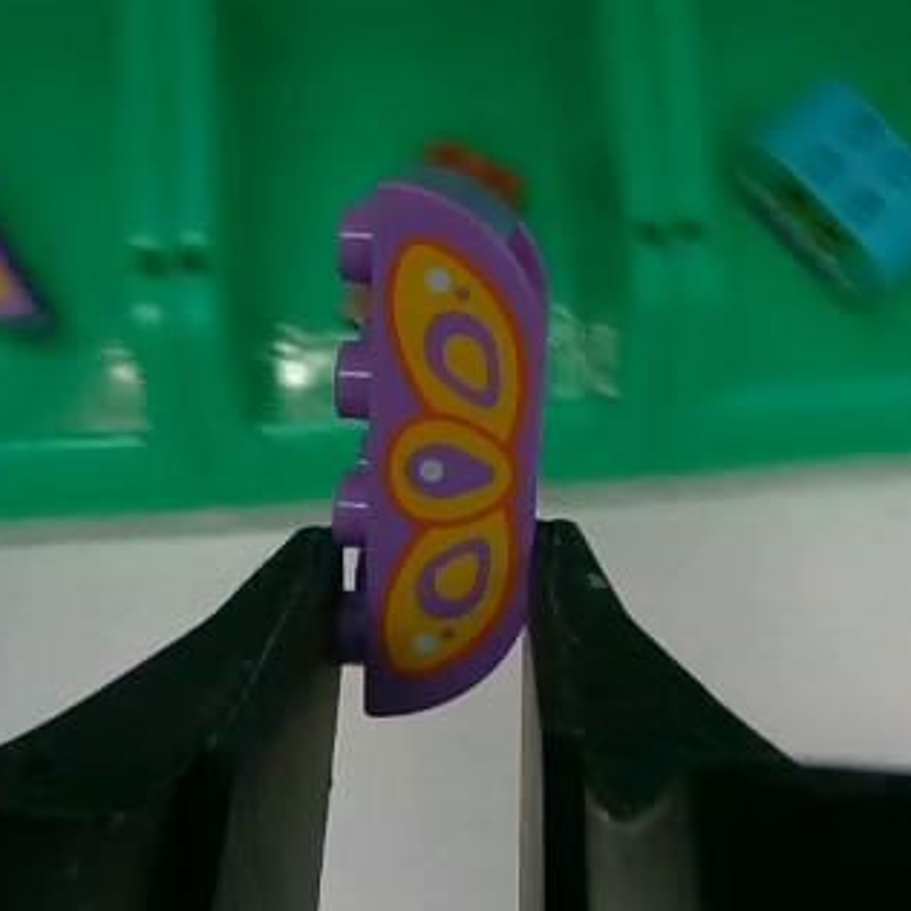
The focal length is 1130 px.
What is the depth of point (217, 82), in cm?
27.9
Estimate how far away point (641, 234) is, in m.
0.277
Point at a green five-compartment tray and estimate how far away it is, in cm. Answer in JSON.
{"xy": [846, 433], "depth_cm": 32.2}
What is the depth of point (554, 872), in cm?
6.7
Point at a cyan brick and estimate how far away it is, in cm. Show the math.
Pixel: (851, 191)
Endpoints: (789, 246), (899, 136)
Span in pixels = sqrt((899 - 789)^2 + (246 - 136)^2) = 156 px
Real span ≈ 4.4 cm
Depth = focal length * real span / span in pixels = 1130 * 4.4 / 156 = 31.9 cm
